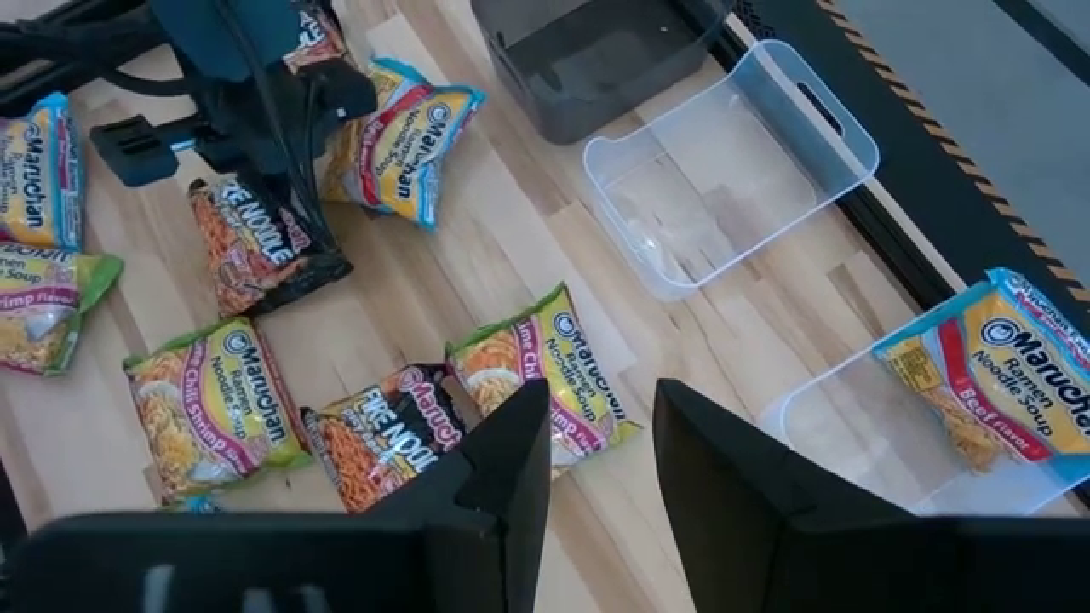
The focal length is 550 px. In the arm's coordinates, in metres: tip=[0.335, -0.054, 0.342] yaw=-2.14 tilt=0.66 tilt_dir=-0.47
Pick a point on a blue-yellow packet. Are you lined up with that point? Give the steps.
Blue-yellow packet: pixel (1005, 365)
Where the gripper would land if lowered straight down: (599, 462)
Gap right in the picture ~ 0.277 m
Gap up in the picture ~ 0.061 m
Picture right, in the arm's axes = (cos(yaw), sin(yaw)) = (cos(-2.14), sin(-2.14)) = (-0.539, -0.842)
Picture up, in the arm's axes = (-sin(yaw), cos(yaw)) = (0.842, -0.539)
Move = gap right * picture right + gap up * picture up = 0.277 * (-0.539, -0.842) + 0.061 * (0.842, -0.539) = (-0.098, -0.266) m
Target = tip + move = (0.335, -0.054) + (-0.098, -0.266) = (0.237, -0.320) m
Distance to move = sqrt((-0.098)**2 + (-0.266)**2) = 0.283 m
Lined up (within 0.02 m)? 0.283 >= 0.02, so no
